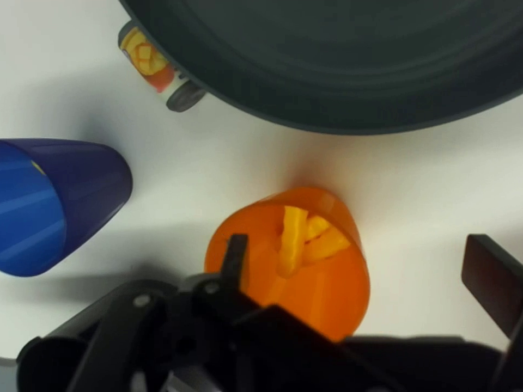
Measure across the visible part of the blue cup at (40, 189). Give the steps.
Physical size ≈ 7.6 cm
Edges: (40, 138), (40, 274)
Size in the image = 274 − 138 = 136 px
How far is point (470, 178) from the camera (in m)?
0.226
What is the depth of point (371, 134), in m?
0.172
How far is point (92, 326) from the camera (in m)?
0.235
